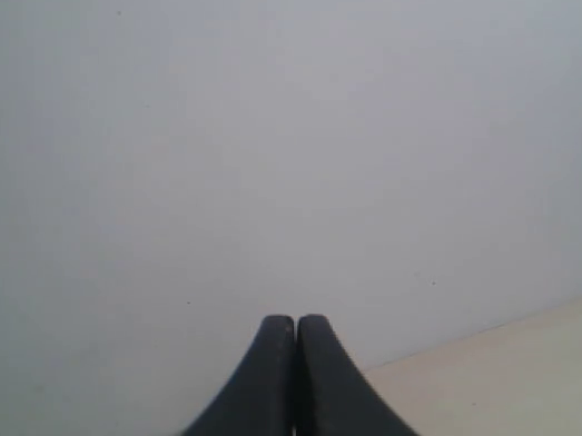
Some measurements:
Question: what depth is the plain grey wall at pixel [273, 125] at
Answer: 59.7 centimetres

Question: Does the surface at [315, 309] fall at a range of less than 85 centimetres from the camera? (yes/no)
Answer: yes

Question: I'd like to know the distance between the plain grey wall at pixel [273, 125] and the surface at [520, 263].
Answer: 32.7 centimetres

